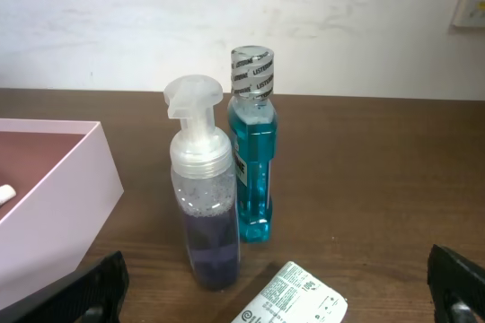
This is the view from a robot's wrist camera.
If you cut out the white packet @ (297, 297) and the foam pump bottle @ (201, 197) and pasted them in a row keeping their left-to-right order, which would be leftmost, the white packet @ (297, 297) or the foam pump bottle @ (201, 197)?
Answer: the foam pump bottle
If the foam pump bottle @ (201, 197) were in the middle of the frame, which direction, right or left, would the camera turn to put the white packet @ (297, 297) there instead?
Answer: right
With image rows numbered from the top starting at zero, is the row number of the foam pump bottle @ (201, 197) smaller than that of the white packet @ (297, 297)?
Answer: yes
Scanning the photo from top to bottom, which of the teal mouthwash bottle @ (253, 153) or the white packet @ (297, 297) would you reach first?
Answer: the teal mouthwash bottle
